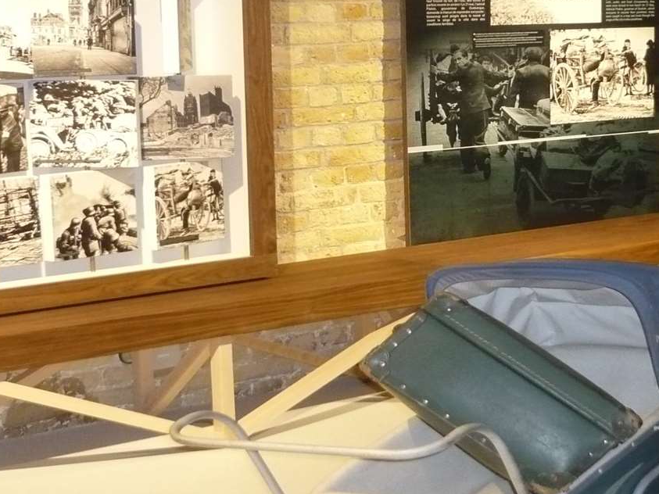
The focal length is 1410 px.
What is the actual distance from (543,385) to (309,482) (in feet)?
5.99

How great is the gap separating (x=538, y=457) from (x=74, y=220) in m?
2.41

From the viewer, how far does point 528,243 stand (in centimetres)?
579

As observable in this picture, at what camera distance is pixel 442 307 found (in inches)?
128

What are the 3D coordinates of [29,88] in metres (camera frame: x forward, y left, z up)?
(4.83, 1.01, 0.54)

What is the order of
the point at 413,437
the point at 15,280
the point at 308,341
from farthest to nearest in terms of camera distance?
the point at 308,341 > the point at 15,280 > the point at 413,437

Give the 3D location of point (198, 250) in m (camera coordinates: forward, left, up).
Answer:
(5.25, 0.48, -0.01)

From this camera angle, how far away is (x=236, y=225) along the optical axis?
5.26 meters

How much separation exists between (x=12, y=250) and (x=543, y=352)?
7.66ft

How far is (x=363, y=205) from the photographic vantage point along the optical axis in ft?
18.8

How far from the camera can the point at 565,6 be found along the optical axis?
19.7 feet

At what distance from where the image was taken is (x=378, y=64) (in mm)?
5649

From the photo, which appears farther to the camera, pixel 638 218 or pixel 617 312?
pixel 638 218

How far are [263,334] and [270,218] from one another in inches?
24.3

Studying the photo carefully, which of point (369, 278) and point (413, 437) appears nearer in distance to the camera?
point (413, 437)

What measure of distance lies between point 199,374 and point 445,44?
1.65 metres

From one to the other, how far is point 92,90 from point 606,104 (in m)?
2.46

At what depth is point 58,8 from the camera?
481 cm

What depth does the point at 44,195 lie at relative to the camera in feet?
16.2

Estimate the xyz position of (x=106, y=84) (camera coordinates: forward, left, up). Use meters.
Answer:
(4.95, 0.77, 0.57)

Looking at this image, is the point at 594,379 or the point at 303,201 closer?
the point at 594,379

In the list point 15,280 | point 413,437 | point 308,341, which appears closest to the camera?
point 413,437

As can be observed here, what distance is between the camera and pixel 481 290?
144 inches
